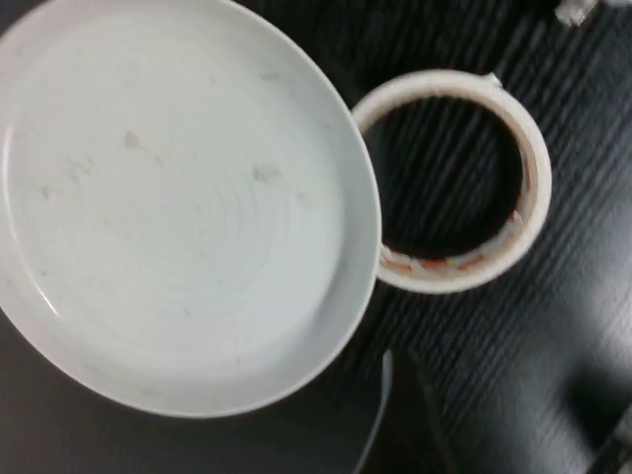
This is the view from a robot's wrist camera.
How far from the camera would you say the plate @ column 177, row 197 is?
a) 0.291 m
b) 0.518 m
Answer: a)
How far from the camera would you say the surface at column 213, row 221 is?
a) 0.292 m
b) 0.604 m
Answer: a)
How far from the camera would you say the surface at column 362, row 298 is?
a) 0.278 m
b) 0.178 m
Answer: a)
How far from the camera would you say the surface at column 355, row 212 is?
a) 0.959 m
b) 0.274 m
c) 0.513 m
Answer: b)
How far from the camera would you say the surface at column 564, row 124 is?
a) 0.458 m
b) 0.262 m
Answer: b)
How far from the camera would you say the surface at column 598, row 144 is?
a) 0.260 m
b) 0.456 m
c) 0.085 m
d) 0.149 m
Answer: a)
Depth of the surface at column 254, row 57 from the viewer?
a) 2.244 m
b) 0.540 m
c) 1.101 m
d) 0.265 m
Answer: d)
